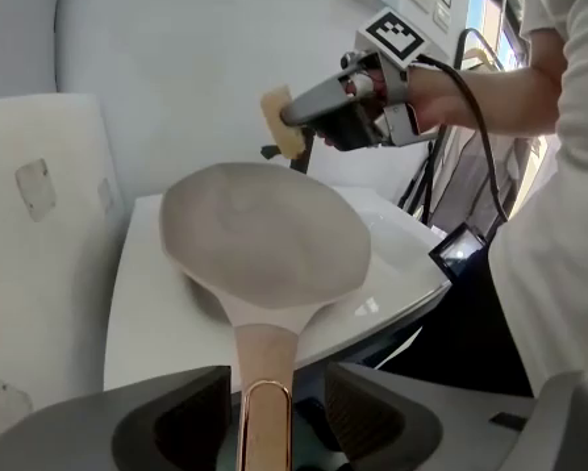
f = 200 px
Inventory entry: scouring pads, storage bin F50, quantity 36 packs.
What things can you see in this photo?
I can see a pan, a sponge, a white countertop, a person's arm, a hand-held gripper with a black-and-white marker, a black cable and the jaws of another gripper.

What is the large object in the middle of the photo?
It is a light-coloured pan with its handle pointing towards the camera.

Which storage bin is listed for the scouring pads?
The scouring pads are listed in storage bin F50.

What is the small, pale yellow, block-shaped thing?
A sponge

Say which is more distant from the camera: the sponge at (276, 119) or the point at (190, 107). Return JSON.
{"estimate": "point at (190, 107)"}

